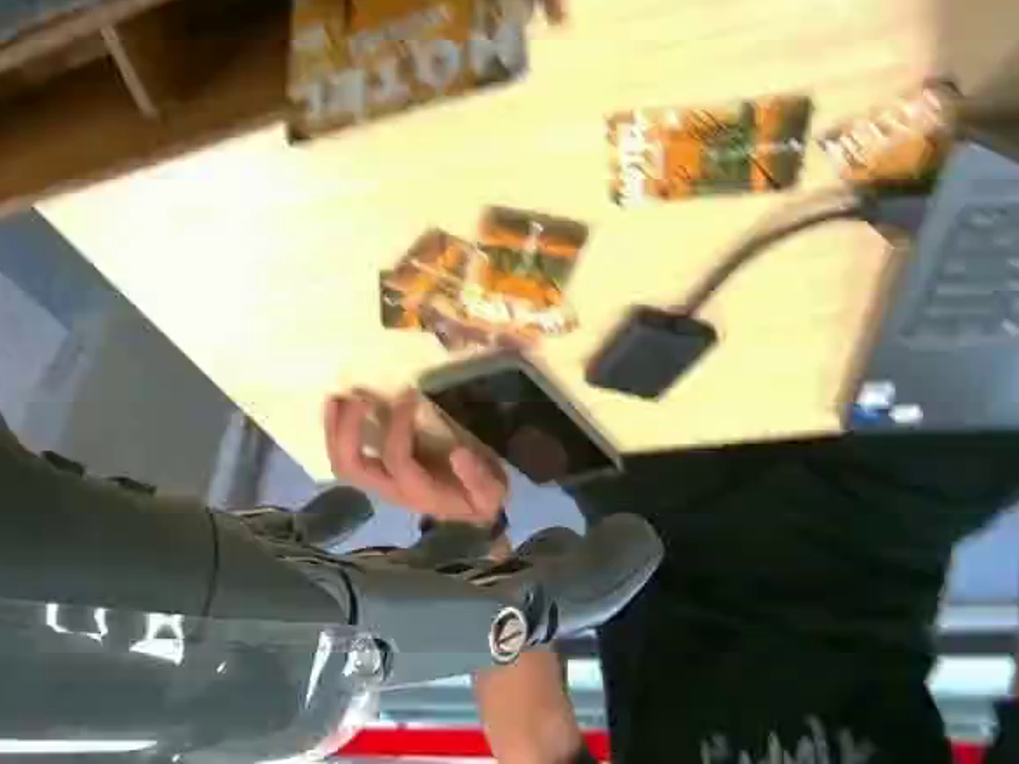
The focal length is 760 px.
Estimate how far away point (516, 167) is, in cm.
42.1
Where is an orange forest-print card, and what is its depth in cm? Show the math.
Location: (708, 150)
Edge pixels: (611, 159), (806, 140)
Size in the image = √((806 − 611)² + (159 − 140)²) = 196 px
Actual size ≈ 10.1 cm
Depth = focal length × actual size / size in the image = 760 × 10.1 / 196 = 39.2 cm
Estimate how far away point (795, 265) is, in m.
0.49
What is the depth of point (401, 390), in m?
0.64
